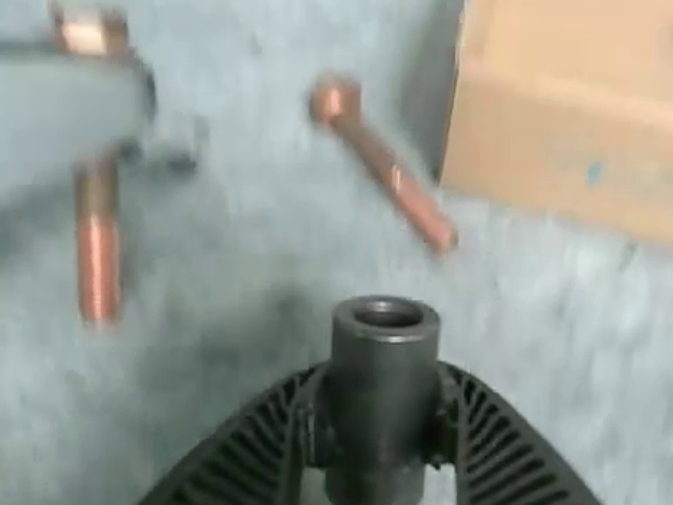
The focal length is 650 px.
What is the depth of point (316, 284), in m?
0.20
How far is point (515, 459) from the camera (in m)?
0.10
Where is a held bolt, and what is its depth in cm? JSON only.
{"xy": [95, 233], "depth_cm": 15.7}
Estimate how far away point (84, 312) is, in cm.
16.5
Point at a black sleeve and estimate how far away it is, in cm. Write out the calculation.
Pixel: (384, 385)
Edges: (317, 396), (436, 416)
Apparent size = √((436 − 317)² + (416 − 396)²) = 121 px
Real size ≈ 2.1 cm
Depth = focal length × real size / apparent size = 650 × 2.1 / 121 = 11.3 cm
